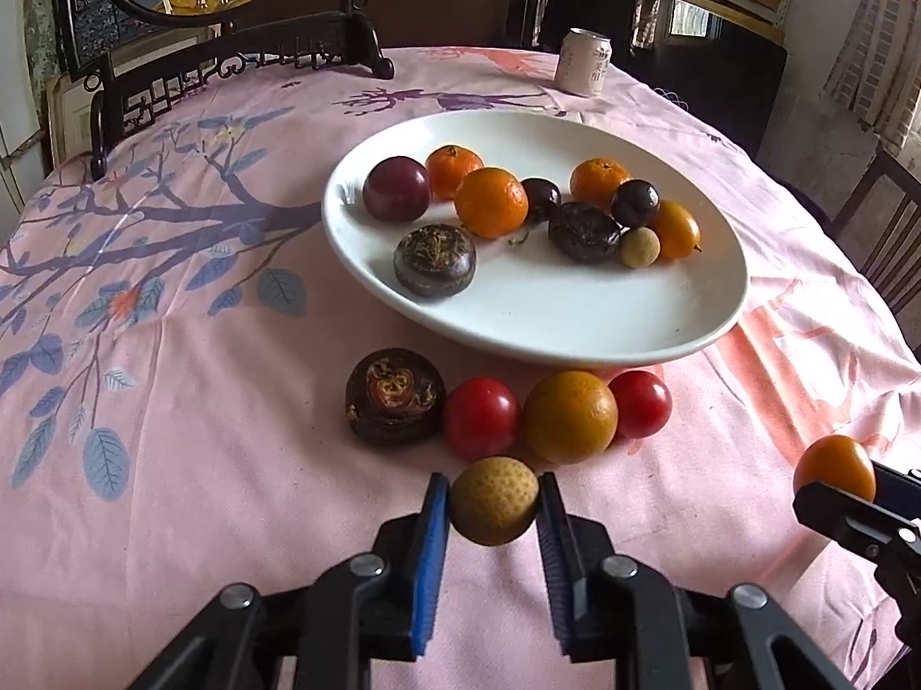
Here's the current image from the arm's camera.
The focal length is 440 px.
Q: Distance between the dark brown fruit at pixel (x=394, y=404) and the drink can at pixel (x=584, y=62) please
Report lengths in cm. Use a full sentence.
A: The straight-line distance between the dark brown fruit at pixel (x=394, y=404) and the drink can at pixel (x=584, y=62) is 51 cm.
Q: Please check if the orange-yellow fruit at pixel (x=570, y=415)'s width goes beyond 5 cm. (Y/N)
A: N.
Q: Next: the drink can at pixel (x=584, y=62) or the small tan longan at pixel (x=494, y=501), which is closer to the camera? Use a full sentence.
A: Looking at the drink can at pixel (x=584, y=62) and the small tan longan at pixel (x=494, y=501), the camera sits closer to the small tan longan.
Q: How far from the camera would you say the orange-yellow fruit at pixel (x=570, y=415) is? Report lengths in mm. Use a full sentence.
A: The estimated depth of the orange-yellow fruit at pixel (x=570, y=415) from the camera is 151 mm.
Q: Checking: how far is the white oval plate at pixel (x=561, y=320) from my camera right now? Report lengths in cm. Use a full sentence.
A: The z-distance from the camera to the white oval plate at pixel (x=561, y=320) is 21 cm.
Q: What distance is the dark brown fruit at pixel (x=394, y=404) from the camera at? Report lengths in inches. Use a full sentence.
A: From where the picture was taken, the dark brown fruit at pixel (x=394, y=404) is about 6 in away.
